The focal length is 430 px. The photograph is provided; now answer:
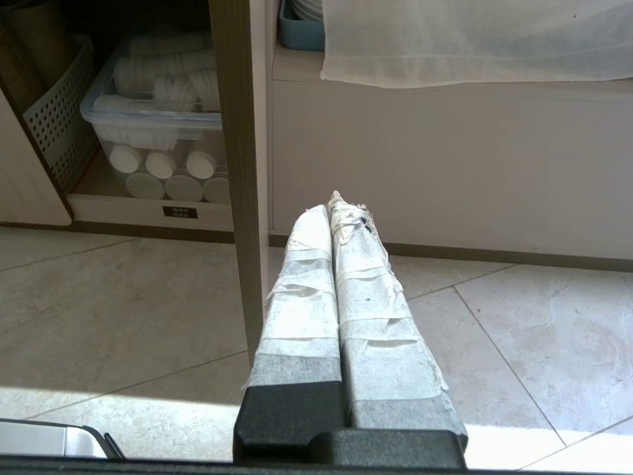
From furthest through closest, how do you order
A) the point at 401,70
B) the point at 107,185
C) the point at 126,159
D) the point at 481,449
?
the point at 107,185 > the point at 126,159 > the point at 481,449 > the point at 401,70

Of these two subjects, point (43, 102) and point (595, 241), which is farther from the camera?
point (595, 241)

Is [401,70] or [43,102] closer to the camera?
[401,70]

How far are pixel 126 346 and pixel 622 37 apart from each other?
960 millimetres

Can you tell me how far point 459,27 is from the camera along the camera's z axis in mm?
607

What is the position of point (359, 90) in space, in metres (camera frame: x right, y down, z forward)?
(0.065, -0.227, 0.659)

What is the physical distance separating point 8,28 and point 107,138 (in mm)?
262

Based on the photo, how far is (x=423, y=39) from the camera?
60.5 centimetres

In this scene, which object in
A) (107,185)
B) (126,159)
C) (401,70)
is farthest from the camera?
(107,185)

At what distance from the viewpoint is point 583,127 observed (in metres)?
0.70

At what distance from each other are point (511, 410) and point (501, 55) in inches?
23.30

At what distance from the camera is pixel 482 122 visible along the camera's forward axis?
70.1 cm

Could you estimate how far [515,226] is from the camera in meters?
0.88

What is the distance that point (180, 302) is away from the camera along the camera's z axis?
84.7cm

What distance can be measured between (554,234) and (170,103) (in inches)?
32.23

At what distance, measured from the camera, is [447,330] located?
0.85 metres

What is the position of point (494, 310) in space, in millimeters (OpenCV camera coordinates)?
(365, 151, 891)

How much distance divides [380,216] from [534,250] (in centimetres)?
35.7

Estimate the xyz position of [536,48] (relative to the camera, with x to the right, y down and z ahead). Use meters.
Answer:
(0.327, -0.281, 0.643)

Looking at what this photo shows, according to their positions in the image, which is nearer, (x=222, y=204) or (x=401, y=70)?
(x=401, y=70)

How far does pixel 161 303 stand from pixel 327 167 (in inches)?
16.82

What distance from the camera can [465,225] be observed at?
88.8cm

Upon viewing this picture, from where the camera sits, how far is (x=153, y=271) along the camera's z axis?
890mm
